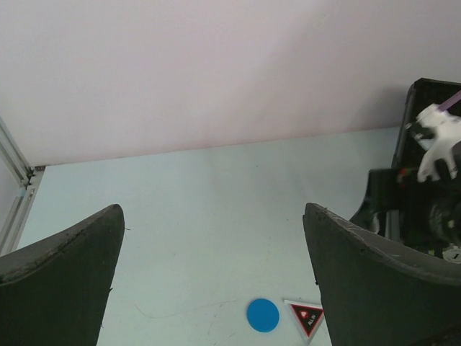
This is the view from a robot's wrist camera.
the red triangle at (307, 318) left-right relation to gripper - Right
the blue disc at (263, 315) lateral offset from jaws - Right: 7.5 centimetres
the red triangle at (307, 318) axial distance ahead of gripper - 4.8 centimetres
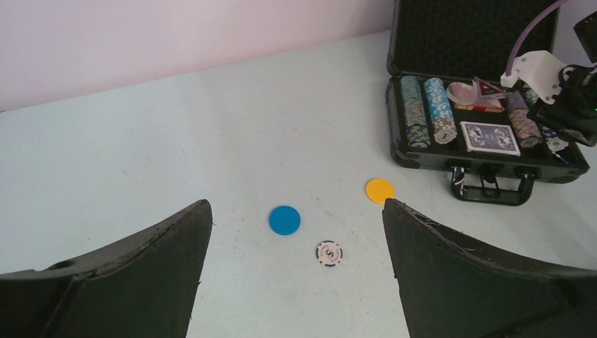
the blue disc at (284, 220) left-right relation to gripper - Left
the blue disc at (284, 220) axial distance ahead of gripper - 16.6 centimetres
